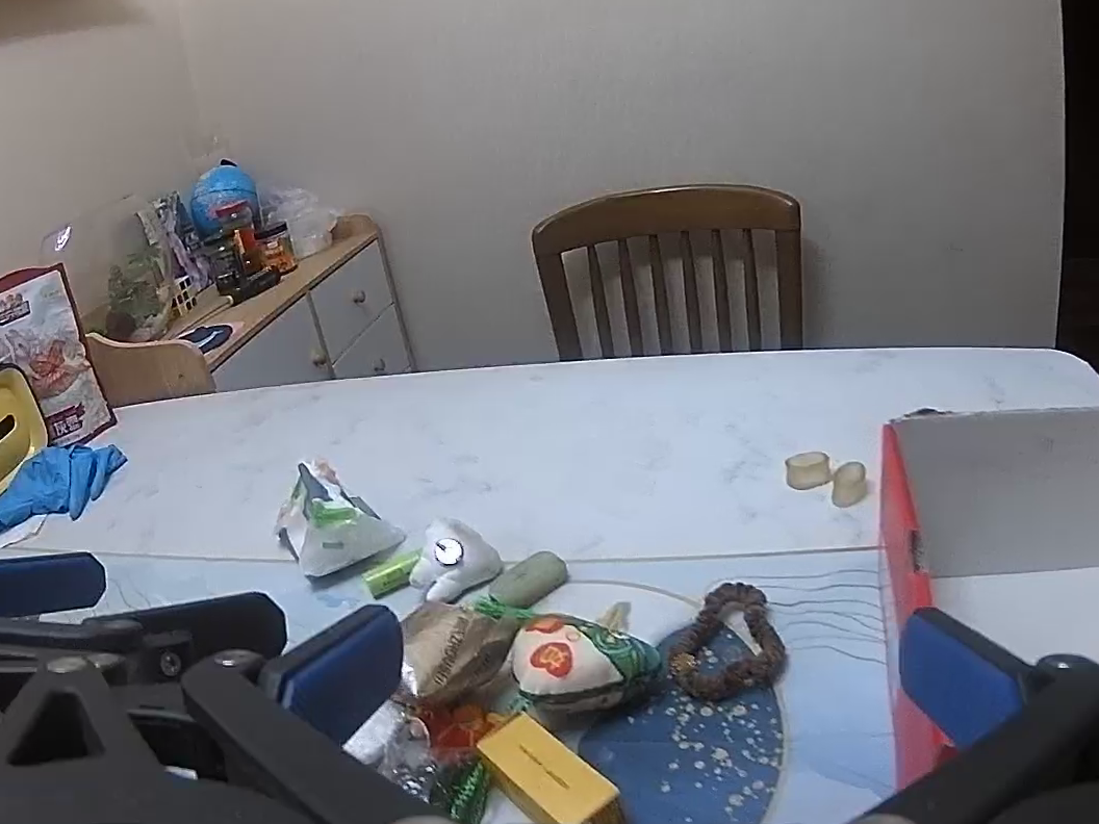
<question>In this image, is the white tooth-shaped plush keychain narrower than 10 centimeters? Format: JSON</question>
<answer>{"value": true}</answer>
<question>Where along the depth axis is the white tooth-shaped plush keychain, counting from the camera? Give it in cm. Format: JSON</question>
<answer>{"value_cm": 48.0}</answer>
